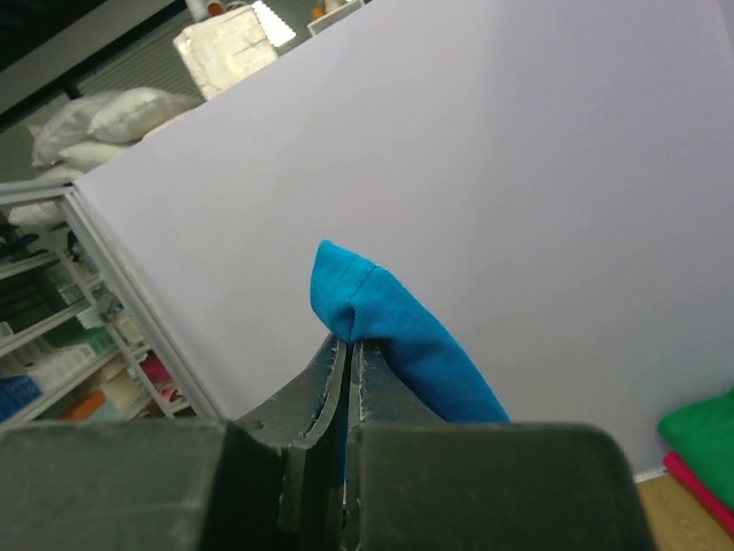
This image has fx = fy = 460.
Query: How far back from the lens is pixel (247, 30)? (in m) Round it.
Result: 1.45 metres.
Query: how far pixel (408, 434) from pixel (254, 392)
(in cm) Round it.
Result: 86 centimetres.
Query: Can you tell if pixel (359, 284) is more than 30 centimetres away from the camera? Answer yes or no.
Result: No.
